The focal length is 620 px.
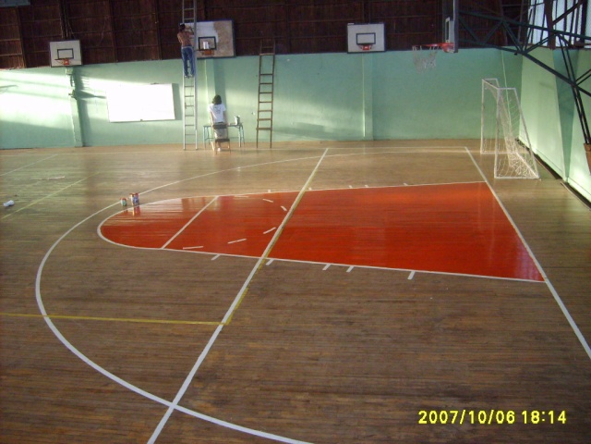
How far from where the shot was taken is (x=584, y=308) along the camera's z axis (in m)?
6.91

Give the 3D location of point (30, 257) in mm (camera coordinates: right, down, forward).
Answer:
(-4111, 552, 9578)

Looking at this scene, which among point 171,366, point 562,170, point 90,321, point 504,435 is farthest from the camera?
point 562,170

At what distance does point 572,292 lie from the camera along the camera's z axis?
7.34 metres

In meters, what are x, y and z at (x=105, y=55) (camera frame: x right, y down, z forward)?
(-6.71, -5.89, 21.80)

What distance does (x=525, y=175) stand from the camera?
45.7 ft

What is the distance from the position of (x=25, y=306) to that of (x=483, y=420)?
5.60m

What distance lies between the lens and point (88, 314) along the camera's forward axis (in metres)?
7.31

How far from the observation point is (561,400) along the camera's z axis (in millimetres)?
5148

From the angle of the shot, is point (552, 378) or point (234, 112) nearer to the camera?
point (552, 378)

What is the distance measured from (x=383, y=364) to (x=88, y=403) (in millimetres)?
2703

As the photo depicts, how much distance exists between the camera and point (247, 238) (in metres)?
10.1

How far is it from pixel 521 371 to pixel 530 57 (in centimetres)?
688

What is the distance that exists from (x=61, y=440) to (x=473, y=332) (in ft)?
13.3

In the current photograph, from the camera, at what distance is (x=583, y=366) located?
223 inches

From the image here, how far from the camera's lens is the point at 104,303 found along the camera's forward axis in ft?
24.9

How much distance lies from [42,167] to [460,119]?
43.8 feet

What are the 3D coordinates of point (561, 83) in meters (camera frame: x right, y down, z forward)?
(5.84, -3.02, 13.50)

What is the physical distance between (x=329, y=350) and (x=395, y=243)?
3.64m

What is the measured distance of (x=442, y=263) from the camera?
8.53 m

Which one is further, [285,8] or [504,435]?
[285,8]

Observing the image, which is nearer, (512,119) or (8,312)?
(8,312)

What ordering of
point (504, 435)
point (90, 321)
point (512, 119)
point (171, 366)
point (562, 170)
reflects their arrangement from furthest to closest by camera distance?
point (512, 119) > point (562, 170) > point (90, 321) > point (171, 366) > point (504, 435)
